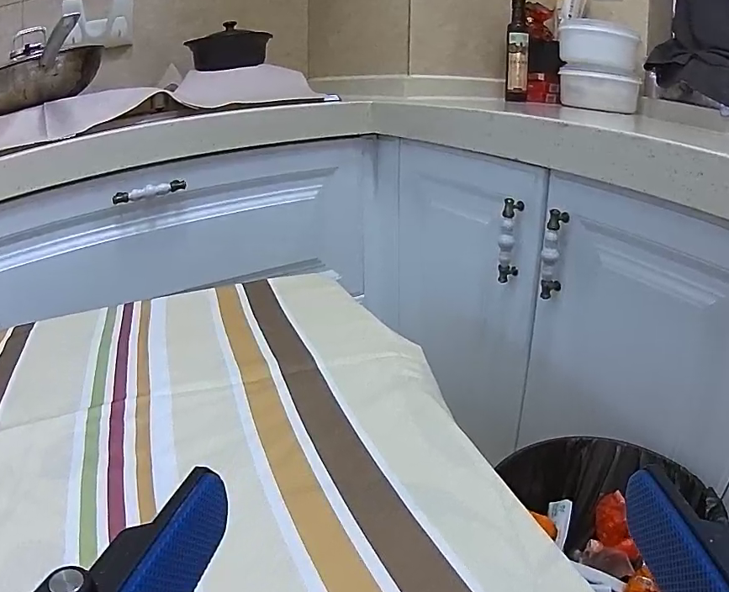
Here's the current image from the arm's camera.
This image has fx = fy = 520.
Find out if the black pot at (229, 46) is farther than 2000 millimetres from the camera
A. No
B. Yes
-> A
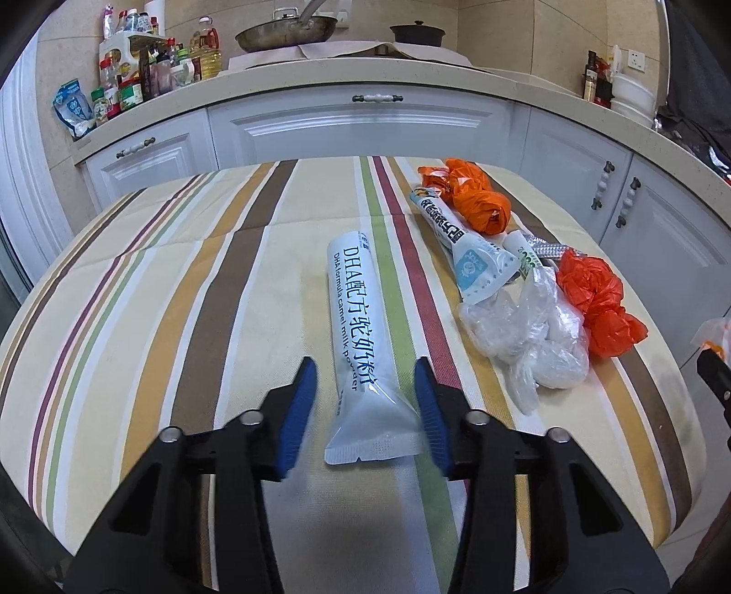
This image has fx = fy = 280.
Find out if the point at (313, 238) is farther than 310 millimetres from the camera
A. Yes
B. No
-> B
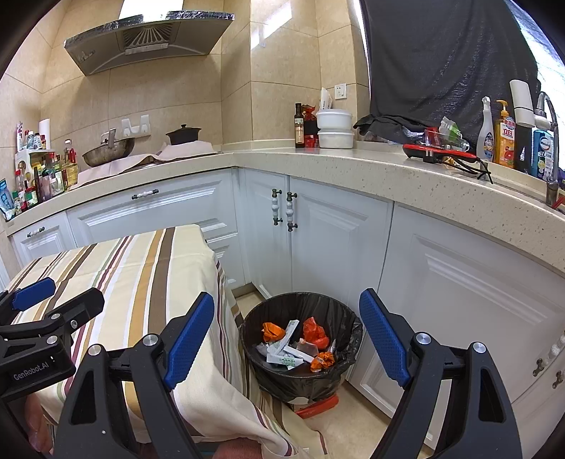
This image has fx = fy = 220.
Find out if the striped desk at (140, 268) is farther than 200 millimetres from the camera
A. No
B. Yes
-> B
